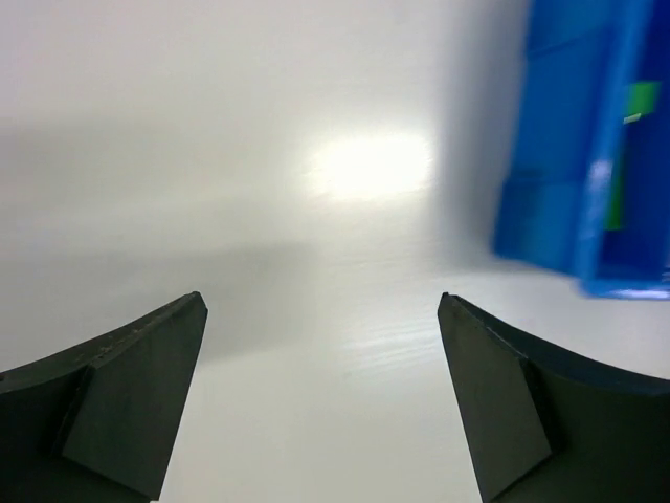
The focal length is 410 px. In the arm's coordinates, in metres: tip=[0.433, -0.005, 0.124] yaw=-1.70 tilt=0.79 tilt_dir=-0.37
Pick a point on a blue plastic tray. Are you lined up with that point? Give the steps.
Blue plastic tray: pixel (592, 47)
Where the gripper would land if lowered straight down: (284, 262)
Error right in the picture ≈ 0.153 m
Error up in the picture ≈ 0.116 m
Picture right, in the arm's axes = (cos(yaw), sin(yaw)) = (cos(-1.70), sin(-1.70)) = (-0.129, -0.992)
Picture up, in the arm's axes = (-sin(yaw), cos(yaw)) = (0.992, -0.129)
Move = error right · picture right + error up · picture up = 0.153 · (-0.129, -0.992) + 0.116 · (0.992, -0.129) = (0.095, -0.167) m
New position = tip + move = (0.433, -0.005) + (0.095, -0.167) = (0.528, -0.172) m
Length of the move = √(0.095² + (-0.167)²) = 0.192 m
Lined up (within 0.02 m)? 0.192 ≥ 0.02, so no
